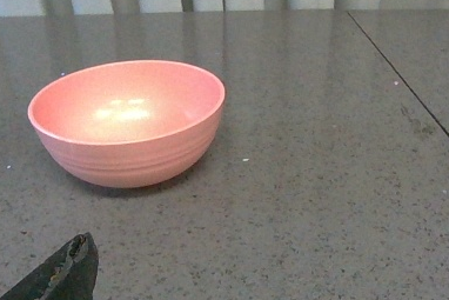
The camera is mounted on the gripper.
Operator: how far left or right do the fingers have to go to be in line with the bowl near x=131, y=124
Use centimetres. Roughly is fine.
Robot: 10 cm left.
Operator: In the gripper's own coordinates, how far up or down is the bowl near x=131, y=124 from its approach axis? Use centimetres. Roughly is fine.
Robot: 12 cm down.
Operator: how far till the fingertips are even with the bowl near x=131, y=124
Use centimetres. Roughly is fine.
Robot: 27 cm.
